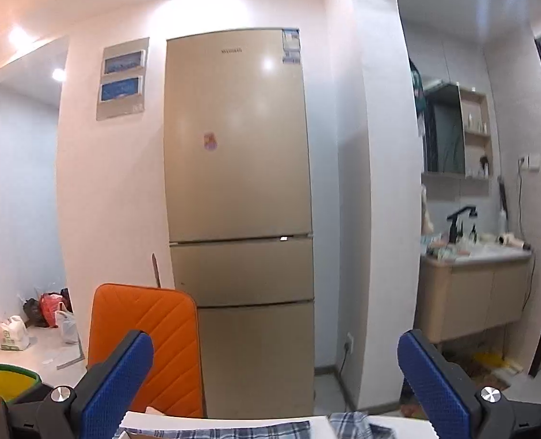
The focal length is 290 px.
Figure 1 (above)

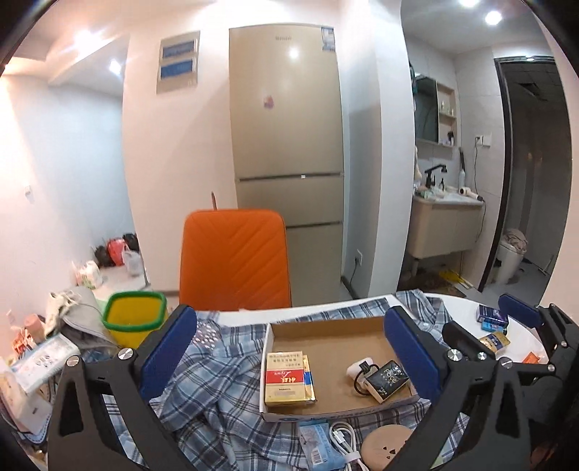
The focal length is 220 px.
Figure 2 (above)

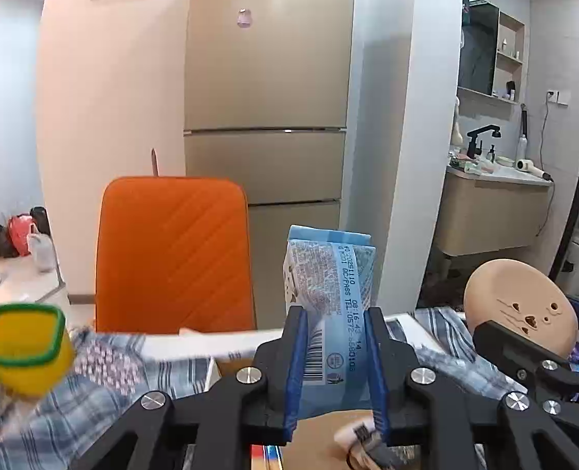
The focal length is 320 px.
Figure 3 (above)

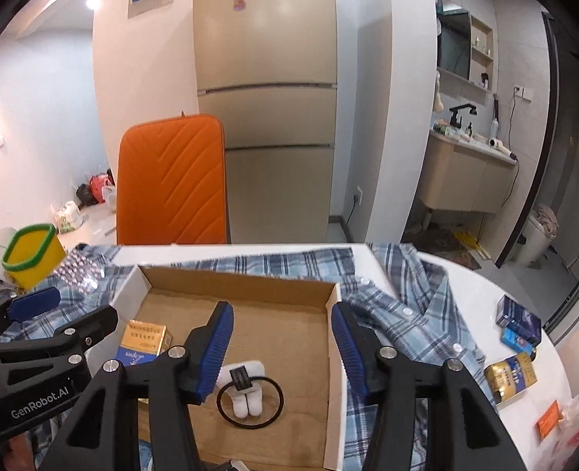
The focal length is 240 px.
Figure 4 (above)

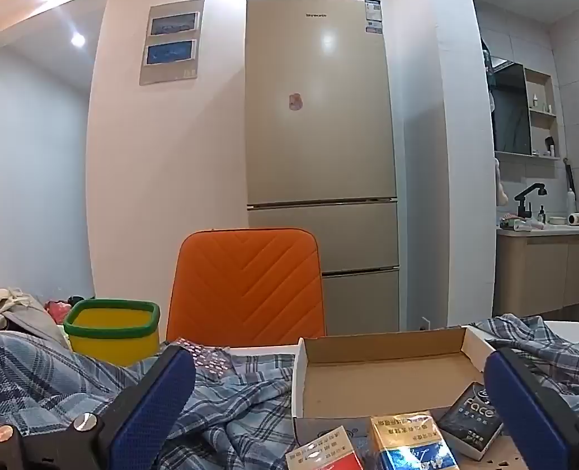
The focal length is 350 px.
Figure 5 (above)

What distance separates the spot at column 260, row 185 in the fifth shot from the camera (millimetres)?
around 1120 millimeters
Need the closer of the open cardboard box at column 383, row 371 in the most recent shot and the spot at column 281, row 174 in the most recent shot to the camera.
the open cardboard box at column 383, row 371 in the most recent shot
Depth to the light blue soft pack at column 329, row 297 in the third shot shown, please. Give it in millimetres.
around 121 millimeters
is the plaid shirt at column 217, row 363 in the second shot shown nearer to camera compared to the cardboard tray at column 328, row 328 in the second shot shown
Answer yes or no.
yes
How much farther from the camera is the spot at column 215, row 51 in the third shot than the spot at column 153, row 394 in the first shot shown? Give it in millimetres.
199 millimeters
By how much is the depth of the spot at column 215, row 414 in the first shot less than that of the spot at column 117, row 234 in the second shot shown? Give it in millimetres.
1434 millimeters
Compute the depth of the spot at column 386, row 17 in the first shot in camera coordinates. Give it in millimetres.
around 1030 millimeters
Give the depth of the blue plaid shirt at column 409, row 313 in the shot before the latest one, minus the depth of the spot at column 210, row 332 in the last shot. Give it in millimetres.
-511 millimeters
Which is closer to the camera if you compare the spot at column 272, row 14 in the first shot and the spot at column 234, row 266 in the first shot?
the spot at column 234, row 266 in the first shot
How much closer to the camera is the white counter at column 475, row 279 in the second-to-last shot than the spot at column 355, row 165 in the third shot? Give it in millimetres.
1239 millimeters
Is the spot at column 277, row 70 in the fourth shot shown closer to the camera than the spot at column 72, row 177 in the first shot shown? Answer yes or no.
yes
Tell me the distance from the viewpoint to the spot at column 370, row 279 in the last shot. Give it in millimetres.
around 1164 millimeters
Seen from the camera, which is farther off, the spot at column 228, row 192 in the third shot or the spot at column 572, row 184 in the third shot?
the spot at column 572, row 184 in the third shot
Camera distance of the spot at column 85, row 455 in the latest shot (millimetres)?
around 54 millimeters
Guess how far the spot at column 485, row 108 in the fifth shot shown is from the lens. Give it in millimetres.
around 1204 millimeters
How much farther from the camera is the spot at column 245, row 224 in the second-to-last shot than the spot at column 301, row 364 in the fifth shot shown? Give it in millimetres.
663 millimeters
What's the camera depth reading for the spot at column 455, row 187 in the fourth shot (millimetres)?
around 1036 millimeters
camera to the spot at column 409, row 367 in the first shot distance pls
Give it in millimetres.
around 89 millimeters
